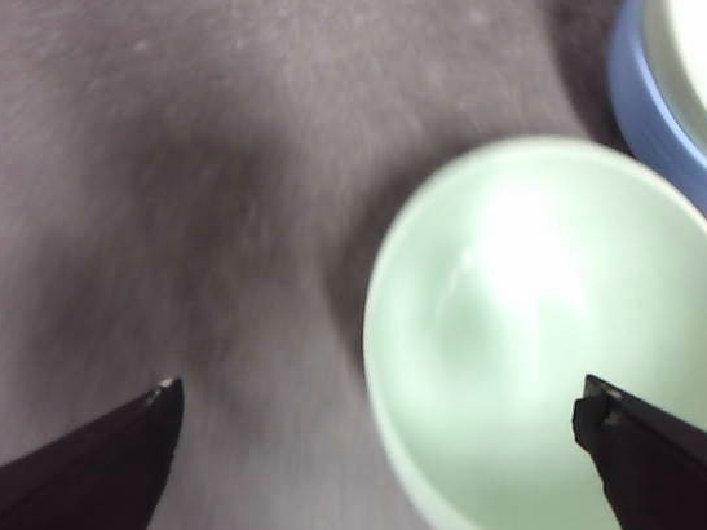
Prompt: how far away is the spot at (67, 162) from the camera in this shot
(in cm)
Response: It's roughly 24.5 centimeters from the lens.

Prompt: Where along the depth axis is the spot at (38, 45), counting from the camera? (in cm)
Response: 25.6 centimeters, roughly.

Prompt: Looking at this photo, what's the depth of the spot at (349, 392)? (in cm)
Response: 23.5 centimeters.

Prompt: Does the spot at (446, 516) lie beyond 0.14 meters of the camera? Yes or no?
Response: Yes

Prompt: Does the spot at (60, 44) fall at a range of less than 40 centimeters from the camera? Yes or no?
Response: Yes

